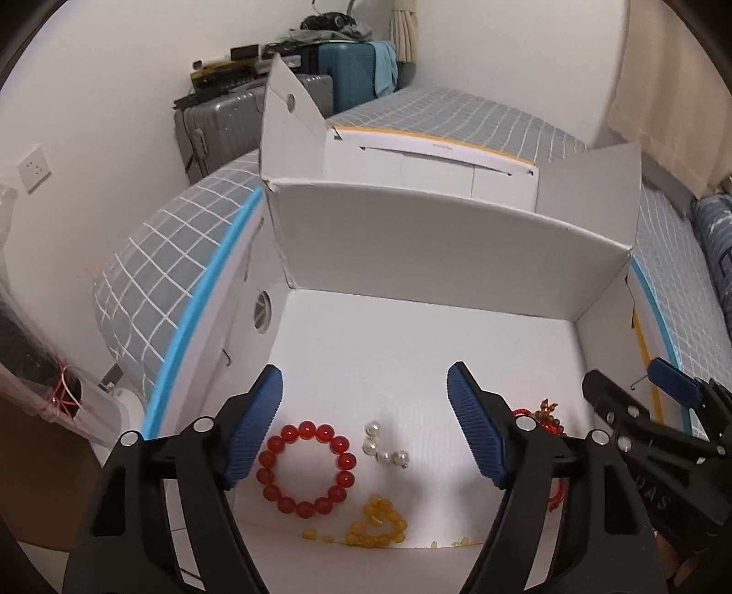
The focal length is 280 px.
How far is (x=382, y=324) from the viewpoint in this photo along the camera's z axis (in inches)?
10.16

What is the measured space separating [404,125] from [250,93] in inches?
16.64

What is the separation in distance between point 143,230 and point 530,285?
20.64 inches

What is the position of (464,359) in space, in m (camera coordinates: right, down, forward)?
(0.090, 0.054, 0.239)

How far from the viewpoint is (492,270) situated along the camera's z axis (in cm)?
22.7

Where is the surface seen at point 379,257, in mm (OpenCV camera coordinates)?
(12, -35, 233)

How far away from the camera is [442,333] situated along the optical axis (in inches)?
10.04

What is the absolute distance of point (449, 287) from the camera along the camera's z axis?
25.2 centimetres

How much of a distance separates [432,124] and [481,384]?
0.767 metres

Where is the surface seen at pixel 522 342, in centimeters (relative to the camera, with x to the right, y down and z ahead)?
(16.0, 4.3, 25.1)

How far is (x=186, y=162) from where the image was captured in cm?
62.4

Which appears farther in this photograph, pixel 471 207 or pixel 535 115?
pixel 535 115

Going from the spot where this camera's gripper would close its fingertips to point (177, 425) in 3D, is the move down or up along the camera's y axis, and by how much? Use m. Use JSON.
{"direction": "down", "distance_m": 0.025}

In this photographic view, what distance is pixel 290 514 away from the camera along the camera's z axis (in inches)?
6.16

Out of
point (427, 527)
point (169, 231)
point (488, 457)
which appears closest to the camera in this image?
point (488, 457)

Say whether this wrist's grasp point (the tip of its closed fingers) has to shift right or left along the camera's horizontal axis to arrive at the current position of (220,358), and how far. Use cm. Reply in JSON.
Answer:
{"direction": "left", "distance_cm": 8.5}

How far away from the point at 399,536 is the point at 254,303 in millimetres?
206

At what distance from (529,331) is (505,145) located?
683 mm

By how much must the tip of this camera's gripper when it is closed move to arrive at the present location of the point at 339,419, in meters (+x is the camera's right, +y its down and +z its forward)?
(-0.019, 0.059, 0.075)

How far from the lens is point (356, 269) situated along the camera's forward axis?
24.7 centimetres

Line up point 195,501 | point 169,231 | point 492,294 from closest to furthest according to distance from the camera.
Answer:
1. point 195,501
2. point 492,294
3. point 169,231

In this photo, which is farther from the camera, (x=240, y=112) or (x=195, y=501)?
(x=240, y=112)

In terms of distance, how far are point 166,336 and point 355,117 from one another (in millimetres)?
749

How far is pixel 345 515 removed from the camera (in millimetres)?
160

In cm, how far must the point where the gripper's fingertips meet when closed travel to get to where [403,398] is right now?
10.3

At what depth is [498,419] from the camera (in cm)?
7.4

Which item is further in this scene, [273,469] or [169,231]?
[169,231]
